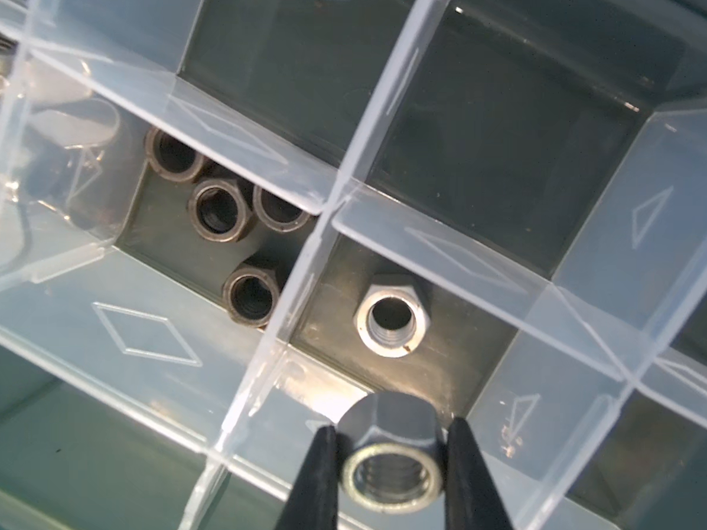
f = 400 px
In the real world, how wide is the silver nut at (x=392, y=445)? Reply in plain English. roughly 22 mm
So how far away from us is the silver nut at (x=392, y=445) in this picture? Reply in plain English. Close to 82 mm.
